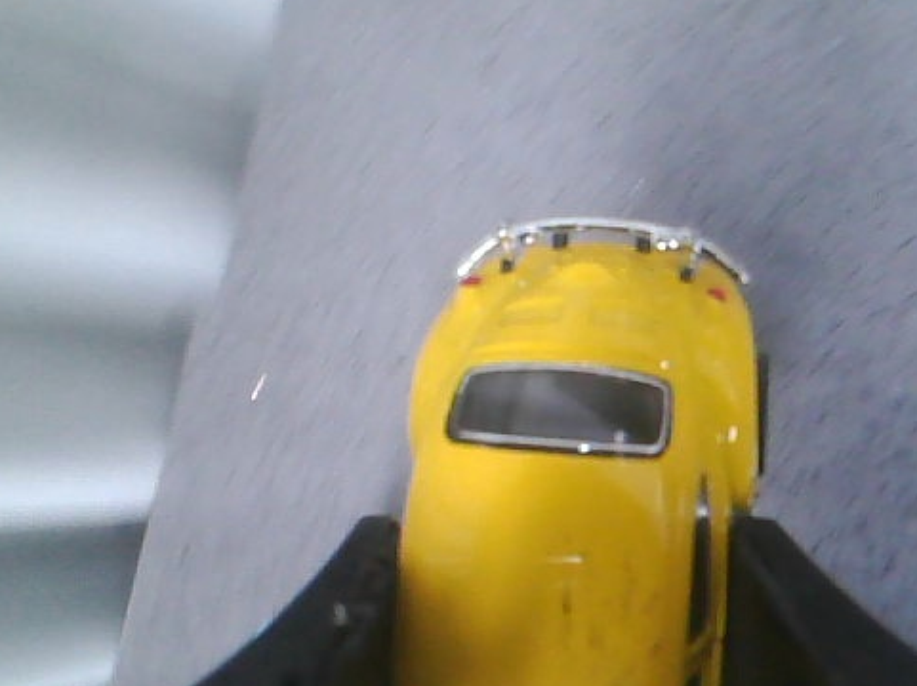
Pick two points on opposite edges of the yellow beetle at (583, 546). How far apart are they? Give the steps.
Physical span ≈ 3.6 cm
Opposite edges: (403, 535), (725, 555)
Span in the image = √((725 - 403)² + (555 - 535)²) = 323 px
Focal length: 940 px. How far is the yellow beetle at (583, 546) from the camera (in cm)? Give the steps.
Distance = focal length · physical span / span in the image = 940 · 3.6 / 323 = 10.5 cm
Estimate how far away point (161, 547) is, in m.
0.419
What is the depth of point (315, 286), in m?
0.392
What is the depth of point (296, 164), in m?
0.404
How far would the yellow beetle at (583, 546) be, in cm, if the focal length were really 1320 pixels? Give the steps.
Distance = focal length · physical span / span in the image = 1320 · 3.6 / 323 = 14.7 cm
